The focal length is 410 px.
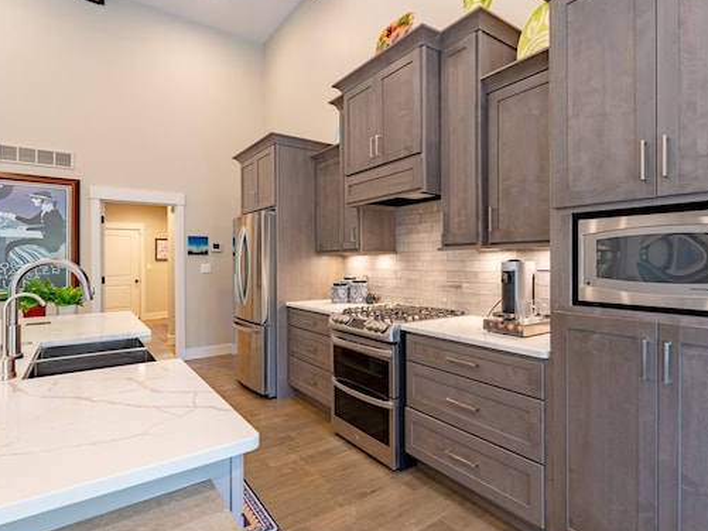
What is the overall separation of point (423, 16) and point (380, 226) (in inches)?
69.9

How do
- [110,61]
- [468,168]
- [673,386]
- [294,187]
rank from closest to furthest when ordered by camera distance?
[673,386]
[468,168]
[294,187]
[110,61]

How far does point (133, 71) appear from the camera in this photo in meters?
5.41

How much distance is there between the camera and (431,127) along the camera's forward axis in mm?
2567

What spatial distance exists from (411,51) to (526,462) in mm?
2420

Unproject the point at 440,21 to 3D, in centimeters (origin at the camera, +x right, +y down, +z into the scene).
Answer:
(69, -193, 319)

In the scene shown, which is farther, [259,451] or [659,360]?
[259,451]

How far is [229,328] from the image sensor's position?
6.10 meters

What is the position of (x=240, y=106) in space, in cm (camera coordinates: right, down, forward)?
(-160, -230, 611)

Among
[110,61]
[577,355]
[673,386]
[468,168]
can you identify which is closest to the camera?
[673,386]

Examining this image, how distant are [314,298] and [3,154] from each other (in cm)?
369

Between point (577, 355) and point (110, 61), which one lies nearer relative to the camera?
point (577, 355)

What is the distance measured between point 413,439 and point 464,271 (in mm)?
1196

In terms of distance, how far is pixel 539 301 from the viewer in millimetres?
2452

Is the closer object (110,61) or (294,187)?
(294,187)

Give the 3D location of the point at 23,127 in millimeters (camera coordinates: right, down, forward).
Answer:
(-3577, -1510, 4835)

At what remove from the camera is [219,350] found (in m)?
6.02

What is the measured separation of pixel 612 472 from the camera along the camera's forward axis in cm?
153

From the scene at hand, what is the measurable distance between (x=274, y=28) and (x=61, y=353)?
5.25m

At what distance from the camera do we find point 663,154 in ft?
4.43

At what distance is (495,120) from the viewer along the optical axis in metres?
2.27

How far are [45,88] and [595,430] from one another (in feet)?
20.1

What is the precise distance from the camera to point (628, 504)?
1.49m
